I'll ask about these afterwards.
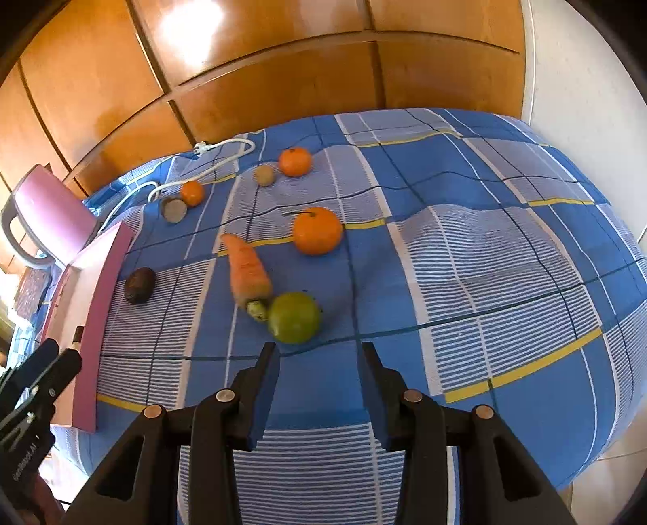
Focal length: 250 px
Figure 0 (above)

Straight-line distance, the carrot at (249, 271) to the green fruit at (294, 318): 54 millimeters.
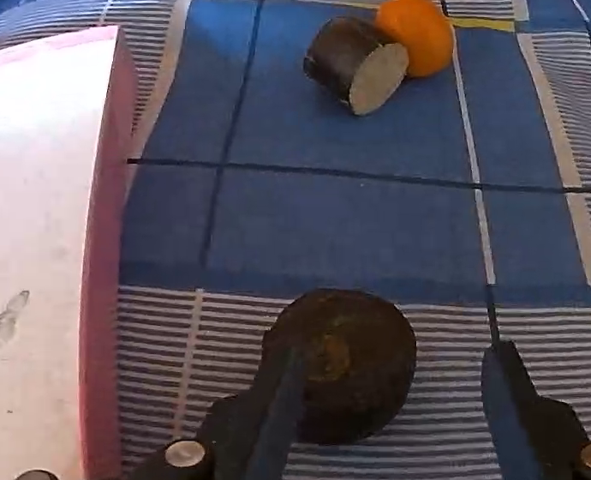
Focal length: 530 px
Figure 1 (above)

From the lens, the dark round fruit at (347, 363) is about 127 millimeters away.
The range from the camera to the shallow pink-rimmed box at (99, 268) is 141 millimeters.
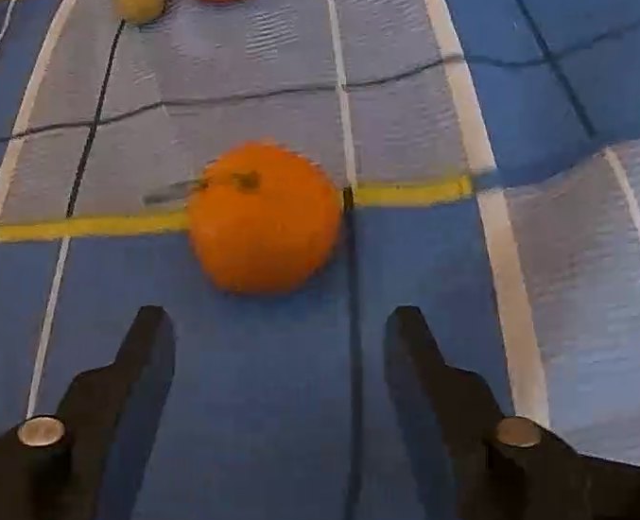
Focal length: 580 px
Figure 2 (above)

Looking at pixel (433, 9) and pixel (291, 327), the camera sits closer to pixel (291, 327).
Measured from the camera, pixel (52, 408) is 149 millimeters away.
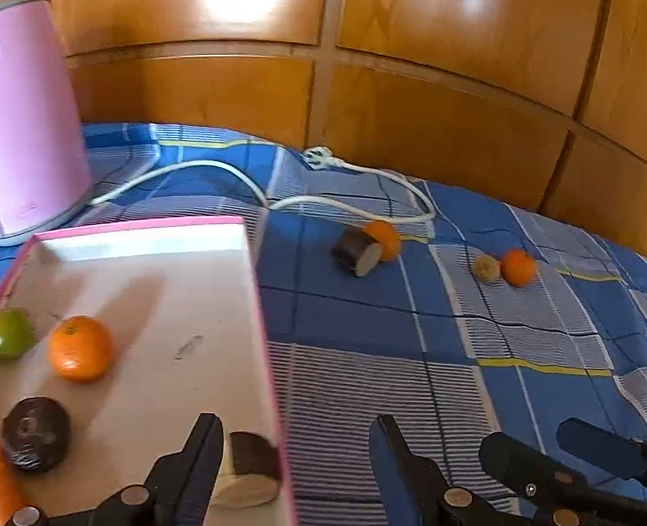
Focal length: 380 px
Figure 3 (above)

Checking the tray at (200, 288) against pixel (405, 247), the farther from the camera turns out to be pixel (405, 247).
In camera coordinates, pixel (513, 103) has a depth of 456 millimeters.
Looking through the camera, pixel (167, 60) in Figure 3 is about 408 millimeters away.
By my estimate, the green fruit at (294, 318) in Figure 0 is 144 millimeters from the camera.
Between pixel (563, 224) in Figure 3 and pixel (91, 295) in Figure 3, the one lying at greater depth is pixel (563, 224) in Figure 3.
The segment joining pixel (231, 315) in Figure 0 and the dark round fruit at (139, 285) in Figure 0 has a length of 118 millimeters.
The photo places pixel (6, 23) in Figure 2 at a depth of 249 millimeters.
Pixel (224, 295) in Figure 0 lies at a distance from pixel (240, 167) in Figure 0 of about 211 millimeters.
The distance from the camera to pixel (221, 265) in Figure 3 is 282 millimeters.
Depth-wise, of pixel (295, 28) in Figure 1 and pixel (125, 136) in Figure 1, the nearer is pixel (125, 136) in Figure 1.
